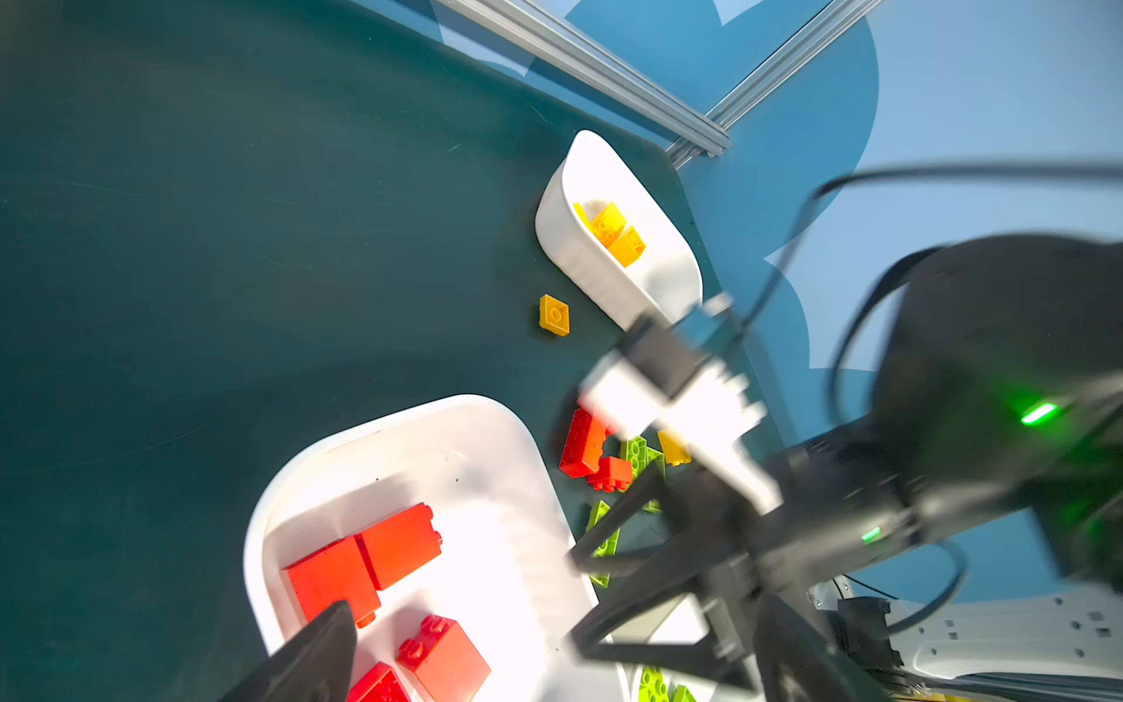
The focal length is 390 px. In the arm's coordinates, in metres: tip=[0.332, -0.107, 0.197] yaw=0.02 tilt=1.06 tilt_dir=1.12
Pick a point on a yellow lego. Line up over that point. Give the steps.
Yellow lego: at (551, 308)
Where the gripper would land: (360, 592)
Gap right in the image ≈ 0.143 m
Gap up in the image ≈ 0.230 m
Image right, in the arm's axes = (cos(yaw), sin(yaw)) = (cos(0.02), sin(0.02)) = (1.000, 0.020)
Image up, in the arm's axes = (-sin(yaw), cos(yaw)) = (-0.020, 1.000)
Move = gap right × image right + gap up × image up = 0.143 × (1.000, 0.020) + 0.230 × (-0.020, 1.000) = (0.138, 0.233) m
Goal = tip + move = (0.332, -0.107) + (0.138, 0.233) = (0.470, 0.126) m
Distance to move = √(0.138² + 0.233²) = 0.271 m
Lined up before the move (within 0.02 m)? 0.271 ≥ 0.02, so no
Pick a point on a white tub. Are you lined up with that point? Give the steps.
White tub: at (637, 288)
Where the gripper would land: (360, 592)
Gap right in the image ≈ 0.218 m
Gap up in the image ≈ 0.260 m
Image right, in the arm's axes = (cos(yaw), sin(yaw)) = (cos(0.02), sin(0.02)) = (1.000, 0.020)
Image up, in the arm's axes = (-sin(yaw), cos(yaw)) = (-0.020, 1.000)
Move = gap right × image right + gap up × image up = 0.218 × (1.000, 0.020) + 0.260 × (-0.020, 1.000) = (0.213, 0.264) m
Goal = tip + move = (0.332, -0.107) + (0.213, 0.264) = (0.545, 0.157) m
Distance to move = √(0.213² + 0.264²) = 0.339 m
Lined up (within 0.02 m)? 0.339 ≥ 0.02, so no
